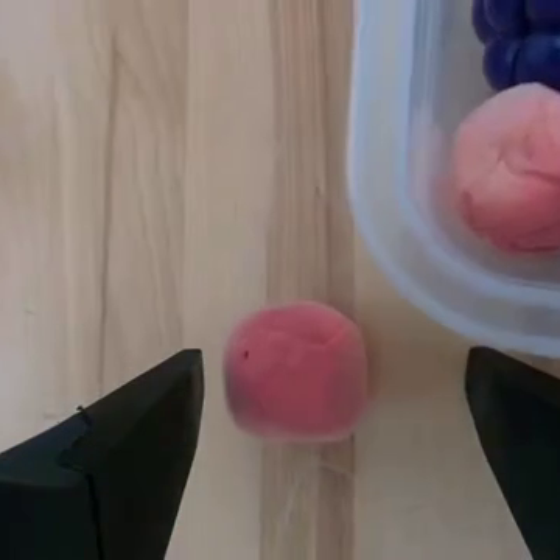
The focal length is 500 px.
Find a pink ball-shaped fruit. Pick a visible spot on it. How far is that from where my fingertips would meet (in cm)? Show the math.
Where the fingertips would meet: at (333, 368), depth ~ 10.9 cm
Pink ball-shaped fruit: at (297, 371), depth ~ 10.2 cm
Ahead = object depth - fingertip depth = 10.2 - 10.9 = -0.7 cm
Right of the fingertips ~ -0.8 cm
Down from the fingertips ~ -0.1 cm
Straight-line distance = sqrt(ahead**2 + right**2 + down**2) = sqrt((-0.7)**2 + (-0.8)**2 + (-0.1)**2) = 1.1 cm
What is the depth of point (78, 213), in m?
0.15
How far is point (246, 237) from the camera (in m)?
0.13
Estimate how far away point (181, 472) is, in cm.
9.1
